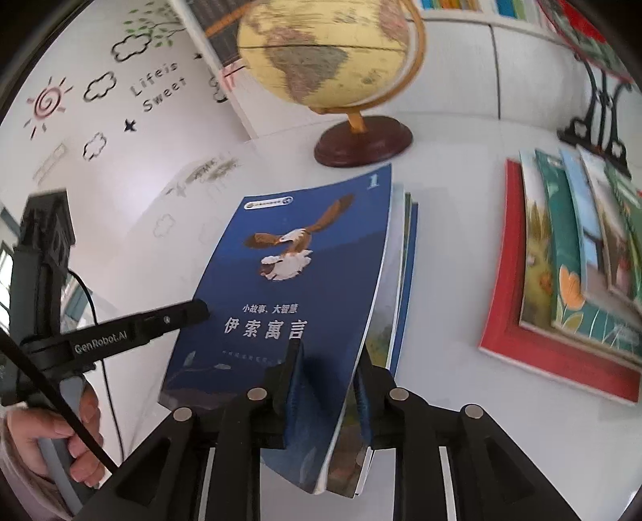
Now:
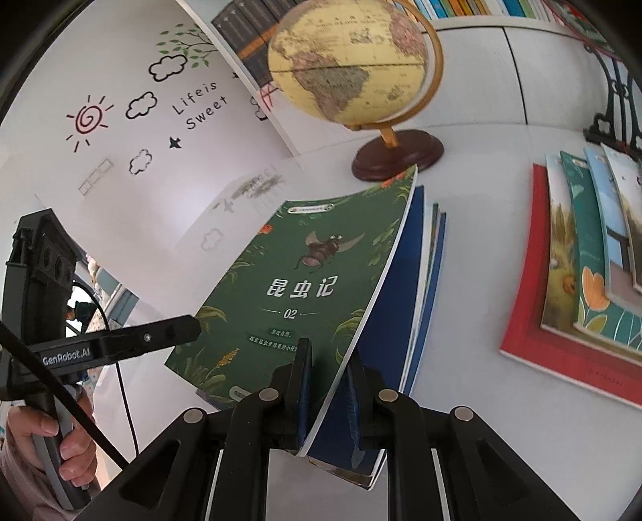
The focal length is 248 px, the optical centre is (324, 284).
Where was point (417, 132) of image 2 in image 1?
[386, 118]
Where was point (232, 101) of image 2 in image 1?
[190, 83]
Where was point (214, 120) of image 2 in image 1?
[171, 102]
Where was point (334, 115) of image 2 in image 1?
[303, 96]
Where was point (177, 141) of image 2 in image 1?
[132, 124]
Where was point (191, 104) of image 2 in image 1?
[150, 85]
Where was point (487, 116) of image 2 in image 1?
[459, 107]
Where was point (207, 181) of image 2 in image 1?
[160, 165]
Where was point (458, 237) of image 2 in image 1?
[430, 229]
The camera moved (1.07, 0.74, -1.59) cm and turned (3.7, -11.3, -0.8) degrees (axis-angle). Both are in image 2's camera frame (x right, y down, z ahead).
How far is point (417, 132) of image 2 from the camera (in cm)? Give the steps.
In image 1: (386, 118)
Lens distortion: too large to triangulate
Depth by eye ≈ 29.7 cm
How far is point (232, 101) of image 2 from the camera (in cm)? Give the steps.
In image 1: (190, 83)
Lens distortion: too large to triangulate
Depth by eye ≈ 136.9 cm
